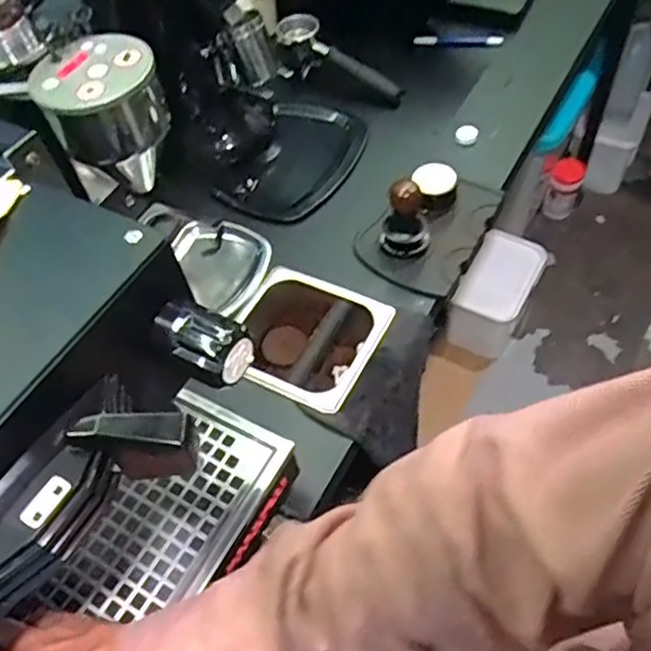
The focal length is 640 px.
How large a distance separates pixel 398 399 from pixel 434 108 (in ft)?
2.413

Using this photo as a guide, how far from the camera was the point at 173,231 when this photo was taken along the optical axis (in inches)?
32.84

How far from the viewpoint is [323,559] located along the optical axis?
38.4cm

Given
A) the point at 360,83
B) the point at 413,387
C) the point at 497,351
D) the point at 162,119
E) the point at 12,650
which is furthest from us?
the point at 497,351

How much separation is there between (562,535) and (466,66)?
3.278 ft

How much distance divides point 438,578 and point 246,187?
0.700 m

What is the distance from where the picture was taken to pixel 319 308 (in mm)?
840

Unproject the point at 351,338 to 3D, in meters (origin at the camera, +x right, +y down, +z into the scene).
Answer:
(0.035, 0.018, 0.859)

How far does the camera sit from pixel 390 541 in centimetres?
36.1

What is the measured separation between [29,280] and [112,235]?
52 mm

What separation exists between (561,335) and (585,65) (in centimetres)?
81.5

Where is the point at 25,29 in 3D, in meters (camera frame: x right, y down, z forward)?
(-0.307, -0.304, 0.656)

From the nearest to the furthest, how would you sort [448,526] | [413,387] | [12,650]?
[448,526] → [12,650] → [413,387]

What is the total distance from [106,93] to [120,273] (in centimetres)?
31.6

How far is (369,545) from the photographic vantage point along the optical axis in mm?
366

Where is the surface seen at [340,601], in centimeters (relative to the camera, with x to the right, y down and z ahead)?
(0.9, 15.9, 36.7)

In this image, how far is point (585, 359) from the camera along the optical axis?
6.412 ft

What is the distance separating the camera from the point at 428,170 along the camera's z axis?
860 millimetres

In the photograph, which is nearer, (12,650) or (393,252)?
(12,650)

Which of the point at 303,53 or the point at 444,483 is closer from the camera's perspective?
the point at 444,483

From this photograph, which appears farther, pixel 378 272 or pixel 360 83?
pixel 360 83

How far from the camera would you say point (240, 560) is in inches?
22.31

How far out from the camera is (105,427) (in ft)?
1.061
